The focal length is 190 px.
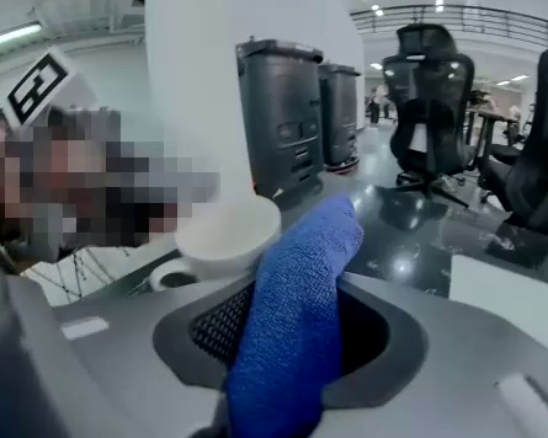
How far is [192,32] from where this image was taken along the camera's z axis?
34.6 centimetres

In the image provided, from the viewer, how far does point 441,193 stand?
98.6 centimetres

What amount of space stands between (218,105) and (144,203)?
1.709 feet

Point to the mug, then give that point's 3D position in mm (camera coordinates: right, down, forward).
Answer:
(224,231), at (-35, 10, 132)

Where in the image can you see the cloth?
(296, 324)

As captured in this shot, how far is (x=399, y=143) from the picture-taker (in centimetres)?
91.3

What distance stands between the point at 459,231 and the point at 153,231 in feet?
1.236

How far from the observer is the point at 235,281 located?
91 mm

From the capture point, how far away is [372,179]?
1595mm

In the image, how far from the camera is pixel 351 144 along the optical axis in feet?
5.328

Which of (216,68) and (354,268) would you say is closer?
(354,268)

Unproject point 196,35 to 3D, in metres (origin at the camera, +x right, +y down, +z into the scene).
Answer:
(-0.243, -0.506, 0.356)

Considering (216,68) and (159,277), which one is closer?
(159,277)

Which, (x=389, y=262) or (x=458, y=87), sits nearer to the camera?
(x=389, y=262)

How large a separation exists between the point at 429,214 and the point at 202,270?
0.318m

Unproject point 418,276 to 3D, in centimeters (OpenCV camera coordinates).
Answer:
(15.2, 6.9, 16.8)

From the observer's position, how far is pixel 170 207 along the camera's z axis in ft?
0.475

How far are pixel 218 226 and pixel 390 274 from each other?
17.6 cm

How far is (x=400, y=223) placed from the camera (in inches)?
9.39
